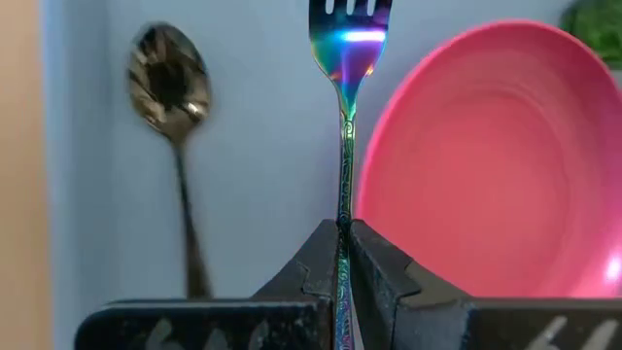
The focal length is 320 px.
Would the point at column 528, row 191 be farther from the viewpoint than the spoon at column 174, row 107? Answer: yep
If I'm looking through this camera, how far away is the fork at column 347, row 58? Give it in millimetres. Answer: ~93 millimetres
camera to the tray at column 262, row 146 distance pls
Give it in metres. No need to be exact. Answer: ~0.19 metres
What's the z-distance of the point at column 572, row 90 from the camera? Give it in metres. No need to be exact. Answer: ~0.24 metres
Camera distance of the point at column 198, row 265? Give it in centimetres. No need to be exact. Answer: ~18 centimetres
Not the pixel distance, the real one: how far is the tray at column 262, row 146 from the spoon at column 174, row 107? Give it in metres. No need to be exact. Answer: ~0.05 metres
